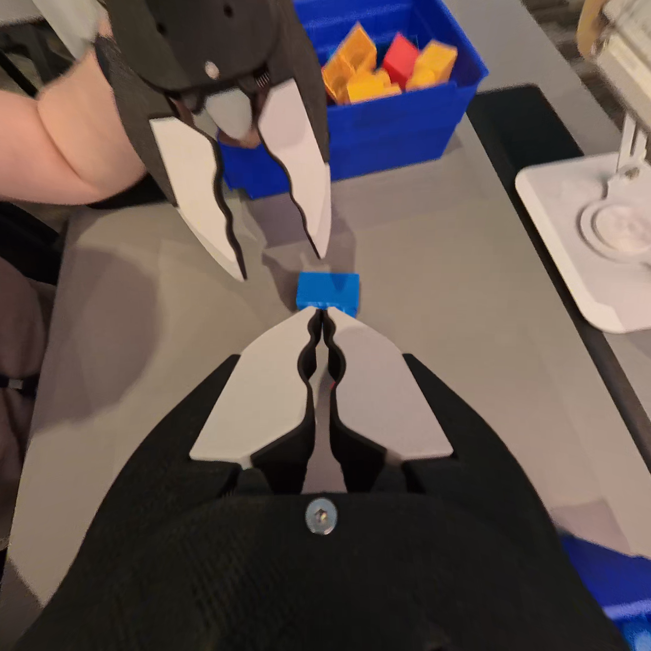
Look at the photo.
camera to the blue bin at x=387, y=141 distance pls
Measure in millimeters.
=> approximately 322mm
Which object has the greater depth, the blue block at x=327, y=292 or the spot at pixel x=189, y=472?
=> the blue block at x=327, y=292
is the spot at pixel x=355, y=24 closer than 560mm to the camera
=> yes
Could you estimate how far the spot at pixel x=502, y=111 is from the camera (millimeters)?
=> approximately 395mm
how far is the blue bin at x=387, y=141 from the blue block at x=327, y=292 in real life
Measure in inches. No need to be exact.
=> approximately 8in
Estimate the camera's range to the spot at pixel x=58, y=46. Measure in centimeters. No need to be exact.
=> approximately 185cm
